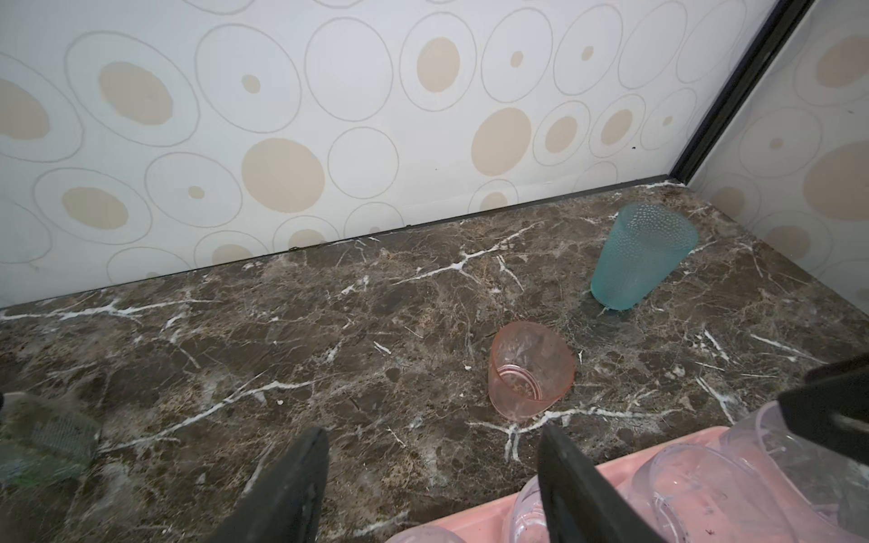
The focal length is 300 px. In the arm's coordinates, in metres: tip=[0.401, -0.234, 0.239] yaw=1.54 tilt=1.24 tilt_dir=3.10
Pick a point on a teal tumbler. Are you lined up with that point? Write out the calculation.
Teal tumbler: pixel (653, 236)
Where the gripper would land if lowered vertically: (422, 538)
Error right in the picture ≈ 0.255 m
Error up in the picture ≈ 0.230 m
Picture right, in the arm's axes = (cos(yaw), sin(yaw)) = (cos(1.54), sin(1.54)) = (0.031, 1.000)
Picture up, in the arm's axes = (-sin(yaw), cos(yaw)) = (-1.000, 0.031)
Move = error right × picture right + error up × picture up = 0.255 × (0.031, 1.000) + 0.230 × (-1.000, 0.031) = (-0.222, 0.262) m
New position = tip + move = (0.401, -0.234) + (-0.222, 0.262) = (0.179, 0.028) m
Length of the move = √((-0.222)² + 0.262²) = 0.343 m
Lined up (within 0.02 m)? 0.343 ≥ 0.02, so no
